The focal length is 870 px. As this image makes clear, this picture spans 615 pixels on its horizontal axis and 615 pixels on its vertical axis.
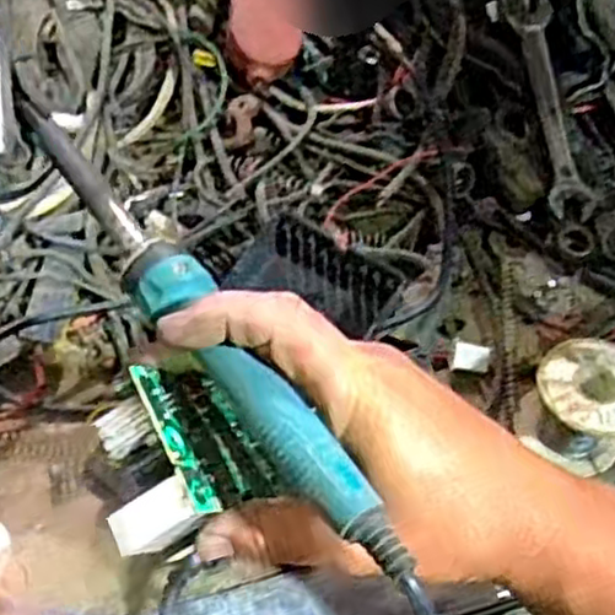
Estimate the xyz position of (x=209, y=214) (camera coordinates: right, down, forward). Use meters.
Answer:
(-0.057, -0.054, 0.505)

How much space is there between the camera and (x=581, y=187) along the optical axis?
1.692 feet

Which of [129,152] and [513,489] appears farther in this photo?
[129,152]

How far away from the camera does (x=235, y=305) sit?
0.911 ft

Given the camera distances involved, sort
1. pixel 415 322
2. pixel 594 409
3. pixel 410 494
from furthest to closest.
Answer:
pixel 415 322, pixel 594 409, pixel 410 494

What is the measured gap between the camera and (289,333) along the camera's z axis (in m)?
0.275

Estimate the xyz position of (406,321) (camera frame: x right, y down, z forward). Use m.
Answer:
(0.053, 0.007, 0.472)

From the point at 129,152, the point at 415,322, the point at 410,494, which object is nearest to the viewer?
the point at 410,494

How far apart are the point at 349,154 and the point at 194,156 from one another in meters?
0.094

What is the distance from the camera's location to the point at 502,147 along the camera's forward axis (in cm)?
52.4

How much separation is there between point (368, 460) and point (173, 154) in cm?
31.1

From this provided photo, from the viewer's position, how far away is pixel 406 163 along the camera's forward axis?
510 mm

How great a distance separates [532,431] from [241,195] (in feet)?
0.684

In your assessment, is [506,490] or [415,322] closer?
[506,490]

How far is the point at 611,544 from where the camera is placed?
0.926 ft

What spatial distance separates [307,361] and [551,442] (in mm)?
231

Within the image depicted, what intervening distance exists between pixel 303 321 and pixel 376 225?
249mm

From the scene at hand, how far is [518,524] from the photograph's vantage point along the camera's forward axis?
0.279 m

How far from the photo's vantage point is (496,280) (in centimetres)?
50.7

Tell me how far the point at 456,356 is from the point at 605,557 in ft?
0.680

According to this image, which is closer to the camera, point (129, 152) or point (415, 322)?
point (415, 322)

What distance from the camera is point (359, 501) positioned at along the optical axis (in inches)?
10.10

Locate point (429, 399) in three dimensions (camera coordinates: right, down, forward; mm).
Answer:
(40, 30, 286)
